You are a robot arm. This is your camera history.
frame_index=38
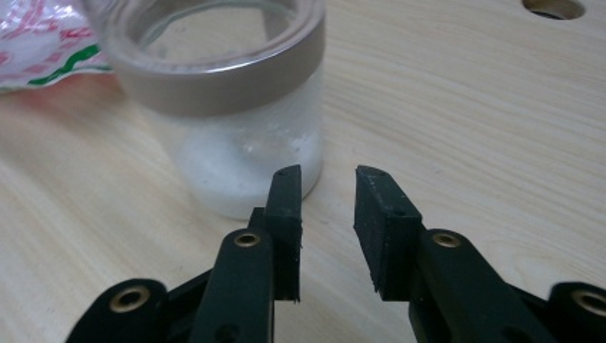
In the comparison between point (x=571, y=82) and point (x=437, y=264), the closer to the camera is point (x=437, y=264).
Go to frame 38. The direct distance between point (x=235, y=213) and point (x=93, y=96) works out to 0.156 m.
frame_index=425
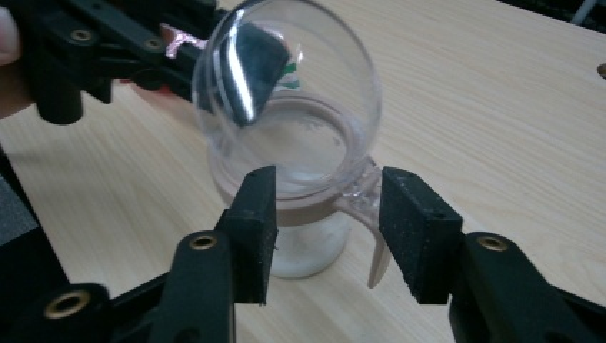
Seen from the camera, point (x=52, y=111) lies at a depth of 0.181 m.
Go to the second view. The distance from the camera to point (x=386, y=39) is 0.386 m.
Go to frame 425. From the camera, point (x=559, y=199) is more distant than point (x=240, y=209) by 0.167 m.
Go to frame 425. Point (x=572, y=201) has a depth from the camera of 0.241 m.
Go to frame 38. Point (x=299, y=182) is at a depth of 0.094 m.
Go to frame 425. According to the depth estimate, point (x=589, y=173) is 0.257 m from the camera.
